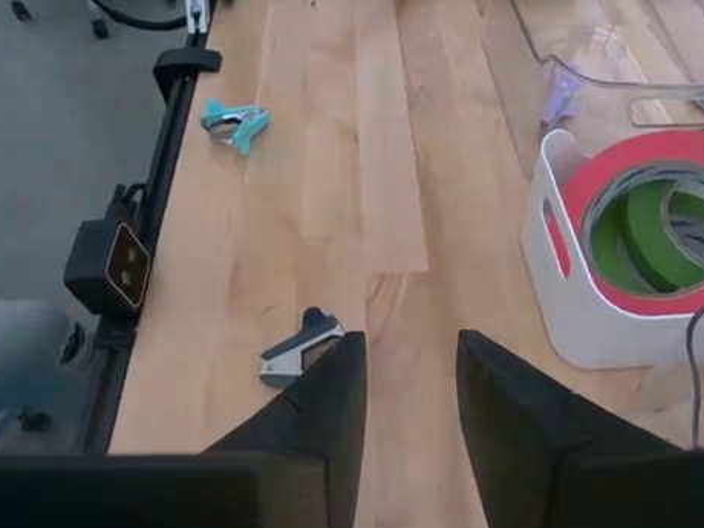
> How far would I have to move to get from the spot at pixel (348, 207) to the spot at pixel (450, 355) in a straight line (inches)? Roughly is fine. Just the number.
6
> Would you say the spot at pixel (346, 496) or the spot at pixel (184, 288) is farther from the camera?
spot at pixel (184, 288)
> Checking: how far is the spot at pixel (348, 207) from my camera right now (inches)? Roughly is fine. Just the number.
15
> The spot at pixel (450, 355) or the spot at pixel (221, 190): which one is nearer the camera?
spot at pixel (450, 355)
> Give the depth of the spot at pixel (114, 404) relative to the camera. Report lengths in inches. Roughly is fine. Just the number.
12
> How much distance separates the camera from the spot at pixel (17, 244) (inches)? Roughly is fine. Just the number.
57
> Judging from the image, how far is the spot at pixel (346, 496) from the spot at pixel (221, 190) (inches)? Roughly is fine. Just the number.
14
